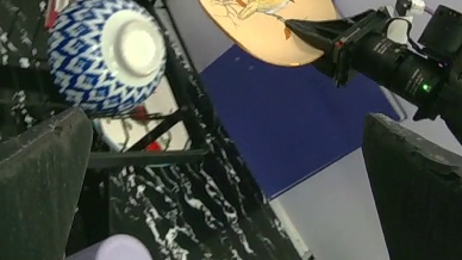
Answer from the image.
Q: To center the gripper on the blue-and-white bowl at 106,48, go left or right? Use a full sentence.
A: To reach the blue-and-white bowl at 106,48, the hand has to go left.
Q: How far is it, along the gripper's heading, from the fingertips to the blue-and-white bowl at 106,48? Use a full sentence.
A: The remaining forward travel before the fingers are even with the blue-and-white bowl at 106,48 is 17.9 centimetres.
